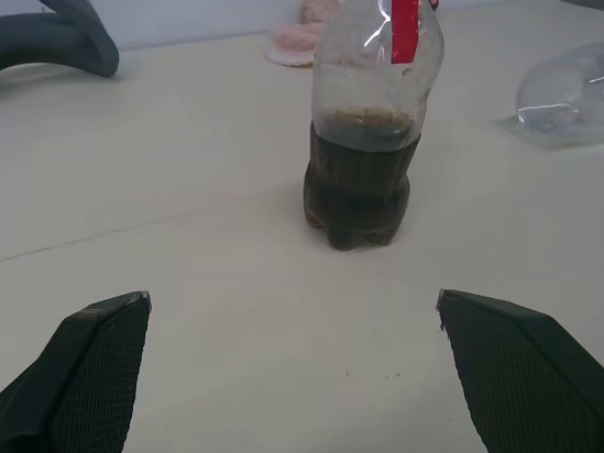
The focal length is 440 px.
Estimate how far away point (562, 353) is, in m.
0.067
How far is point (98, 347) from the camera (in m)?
0.072
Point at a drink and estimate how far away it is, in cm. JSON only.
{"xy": [355, 187], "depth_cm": 23.2}
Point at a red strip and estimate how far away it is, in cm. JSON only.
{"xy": [407, 30], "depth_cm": 18.9}
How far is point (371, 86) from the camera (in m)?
0.205
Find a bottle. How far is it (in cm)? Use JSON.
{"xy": [381, 46], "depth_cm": 19.5}
